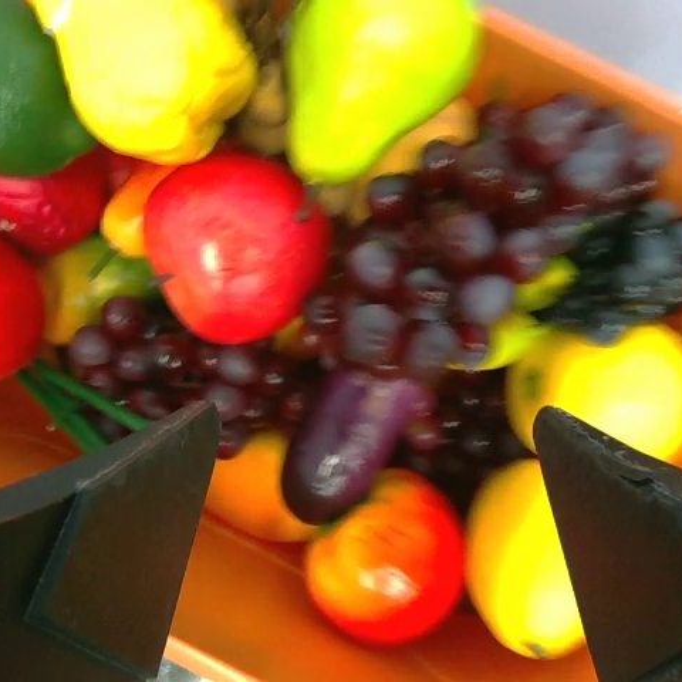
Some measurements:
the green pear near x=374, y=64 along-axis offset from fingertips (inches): 4.5
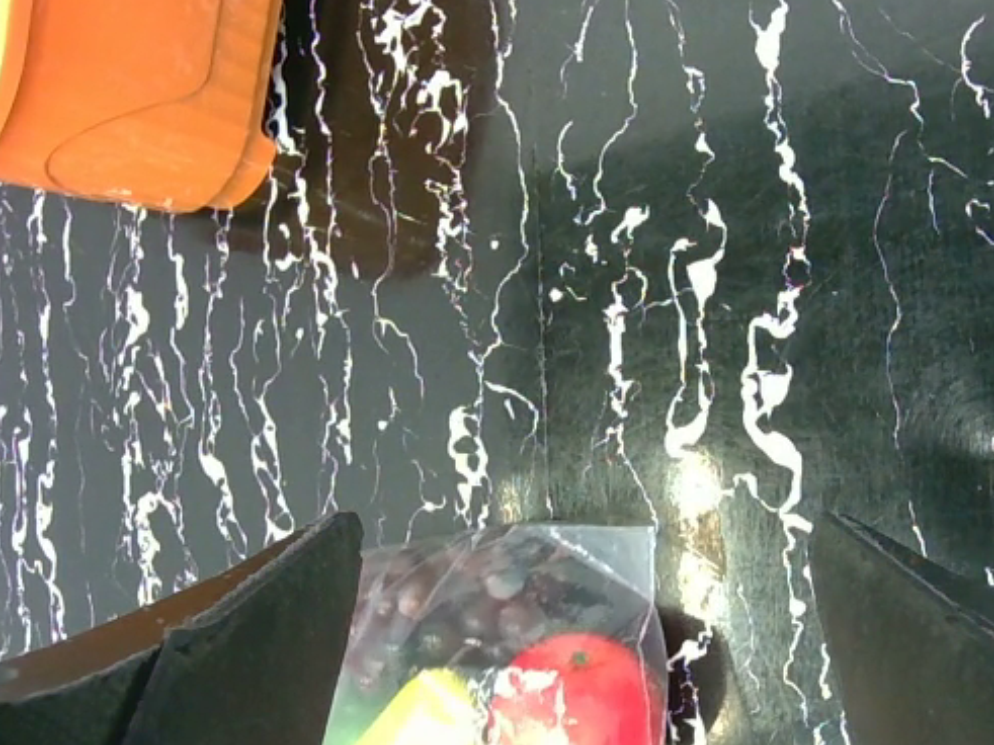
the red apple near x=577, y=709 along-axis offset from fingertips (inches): 1.7
